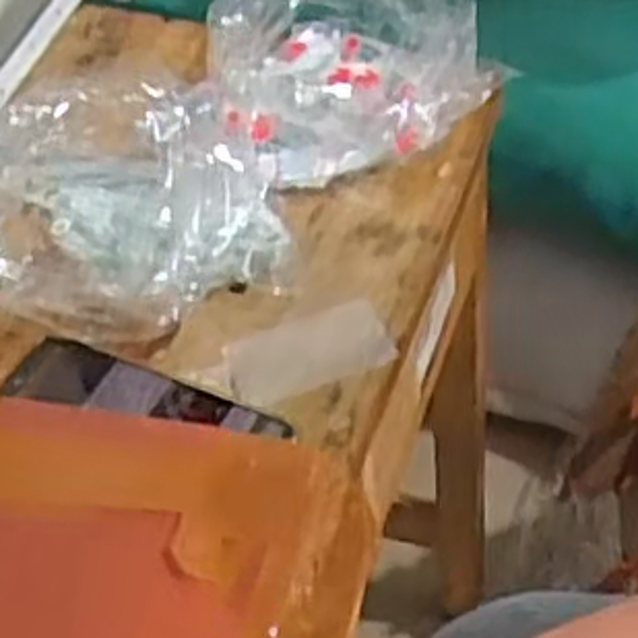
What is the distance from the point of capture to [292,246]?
0.77 meters

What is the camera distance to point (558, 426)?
4.786 ft

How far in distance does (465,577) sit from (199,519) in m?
0.91

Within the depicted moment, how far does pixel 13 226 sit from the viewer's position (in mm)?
781

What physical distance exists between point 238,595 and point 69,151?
413 mm

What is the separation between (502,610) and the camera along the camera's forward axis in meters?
0.71

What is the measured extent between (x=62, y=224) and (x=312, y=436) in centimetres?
22.8

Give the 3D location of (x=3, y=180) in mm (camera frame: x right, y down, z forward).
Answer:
(-199, -89, 815)

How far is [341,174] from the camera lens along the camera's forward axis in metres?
0.81

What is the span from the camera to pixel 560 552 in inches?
56.08

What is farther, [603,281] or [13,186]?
[603,281]

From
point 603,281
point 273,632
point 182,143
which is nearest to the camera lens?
point 273,632

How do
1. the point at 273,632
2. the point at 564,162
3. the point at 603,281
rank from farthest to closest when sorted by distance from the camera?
the point at 603,281
the point at 564,162
the point at 273,632

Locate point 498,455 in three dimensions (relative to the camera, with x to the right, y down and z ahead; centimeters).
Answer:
(21.4, 16.1, 149.4)

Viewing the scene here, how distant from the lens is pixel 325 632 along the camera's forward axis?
489mm

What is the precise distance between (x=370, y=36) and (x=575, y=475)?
0.49m

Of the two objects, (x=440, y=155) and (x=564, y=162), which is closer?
(x=440, y=155)

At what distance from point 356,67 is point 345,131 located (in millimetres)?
73

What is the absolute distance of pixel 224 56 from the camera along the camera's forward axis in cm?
81.5

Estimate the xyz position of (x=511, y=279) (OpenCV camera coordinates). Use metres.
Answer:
(0.200, -0.040, 1.293)

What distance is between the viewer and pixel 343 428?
26.78 inches

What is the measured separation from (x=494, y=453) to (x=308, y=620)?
103.6cm
